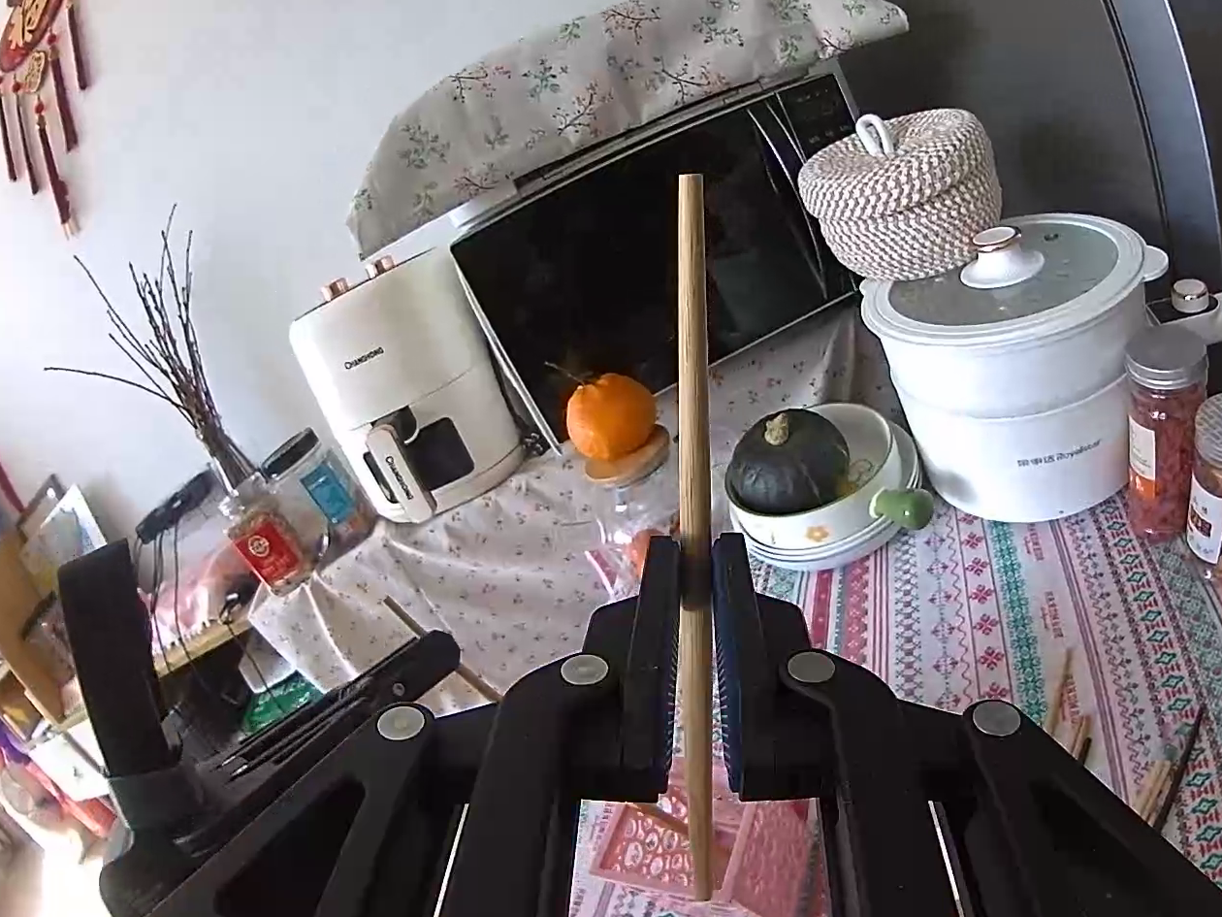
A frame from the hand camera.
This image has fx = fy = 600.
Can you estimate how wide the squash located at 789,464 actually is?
0.097 metres
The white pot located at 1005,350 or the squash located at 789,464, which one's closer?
the white pot
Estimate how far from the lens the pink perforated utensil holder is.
0.225 metres
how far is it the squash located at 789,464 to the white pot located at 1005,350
0.192 metres
